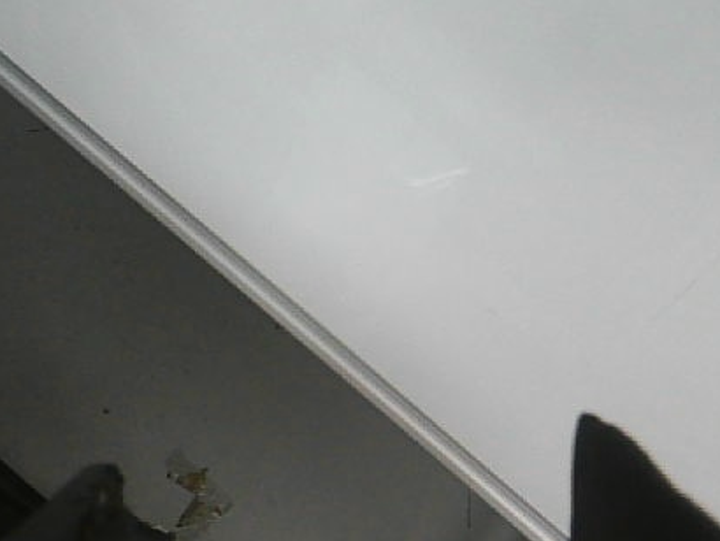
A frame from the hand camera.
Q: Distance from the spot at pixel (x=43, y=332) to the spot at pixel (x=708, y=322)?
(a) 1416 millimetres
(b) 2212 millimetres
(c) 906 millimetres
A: (c)
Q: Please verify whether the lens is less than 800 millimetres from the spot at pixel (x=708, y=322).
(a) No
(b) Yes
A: (b)
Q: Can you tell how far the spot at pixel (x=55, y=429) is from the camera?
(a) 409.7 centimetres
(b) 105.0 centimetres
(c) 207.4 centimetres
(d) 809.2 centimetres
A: (b)
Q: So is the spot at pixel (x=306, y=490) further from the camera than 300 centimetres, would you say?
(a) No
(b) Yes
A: (a)
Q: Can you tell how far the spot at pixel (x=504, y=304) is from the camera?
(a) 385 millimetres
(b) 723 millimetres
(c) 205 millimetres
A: (a)
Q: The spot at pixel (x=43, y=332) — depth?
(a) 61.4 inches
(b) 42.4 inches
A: (b)
